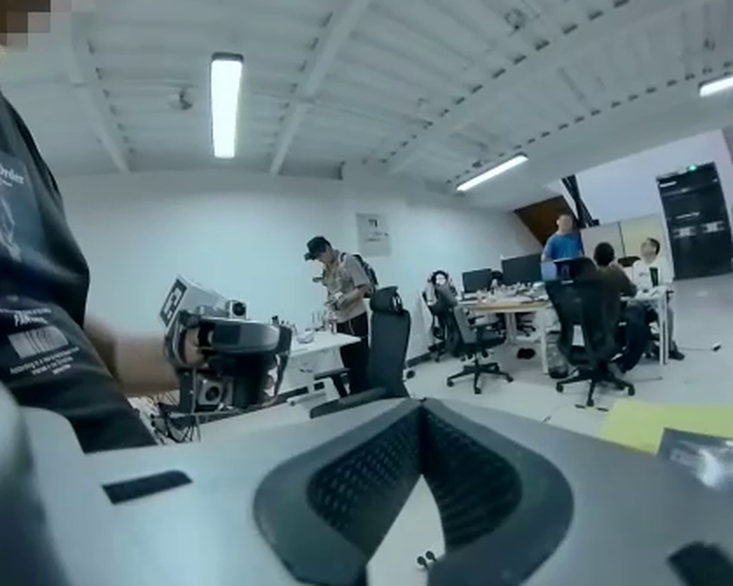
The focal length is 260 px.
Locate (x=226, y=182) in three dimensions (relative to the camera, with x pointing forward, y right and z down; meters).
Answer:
(2.912, -1.711, -1.270)

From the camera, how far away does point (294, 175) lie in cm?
328.9

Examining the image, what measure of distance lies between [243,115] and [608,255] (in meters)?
3.518

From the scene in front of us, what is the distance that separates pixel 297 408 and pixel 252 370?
113.72 inches

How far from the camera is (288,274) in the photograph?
3159mm

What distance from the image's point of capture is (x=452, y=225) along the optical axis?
4335 millimetres

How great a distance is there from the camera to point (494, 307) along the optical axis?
275.7cm

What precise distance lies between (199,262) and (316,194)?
1620 mm

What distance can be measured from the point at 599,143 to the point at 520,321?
9.879 feet

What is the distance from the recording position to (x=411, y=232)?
12.649 ft

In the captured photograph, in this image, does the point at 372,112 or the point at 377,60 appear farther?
the point at 372,112

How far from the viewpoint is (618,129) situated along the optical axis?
2099 millimetres

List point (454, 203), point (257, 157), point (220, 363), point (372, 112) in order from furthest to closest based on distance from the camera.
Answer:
point (454, 203) → point (257, 157) → point (372, 112) → point (220, 363)

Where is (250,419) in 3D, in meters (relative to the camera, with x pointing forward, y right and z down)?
(2.685, -1.266, 1.340)

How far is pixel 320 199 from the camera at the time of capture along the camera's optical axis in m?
3.357

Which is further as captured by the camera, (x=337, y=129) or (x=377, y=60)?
(x=337, y=129)

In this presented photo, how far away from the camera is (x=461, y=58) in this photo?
1.605m

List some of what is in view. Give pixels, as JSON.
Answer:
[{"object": "book", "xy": [709, 463]}]
